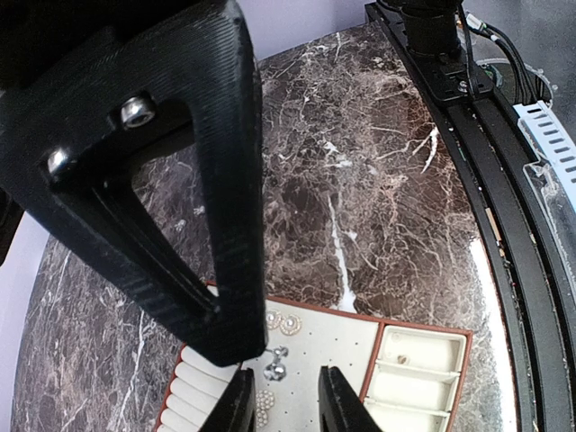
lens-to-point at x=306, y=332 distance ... 20 centimetres
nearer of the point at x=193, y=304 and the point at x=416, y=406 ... the point at x=193, y=304
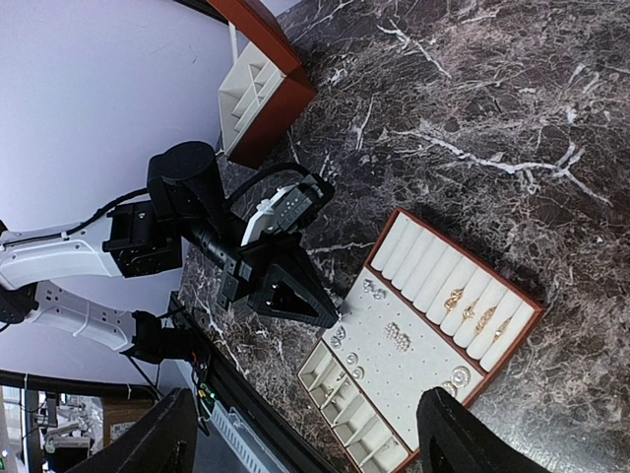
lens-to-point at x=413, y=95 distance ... 33 centimetres
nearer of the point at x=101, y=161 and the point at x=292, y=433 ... the point at x=292, y=433
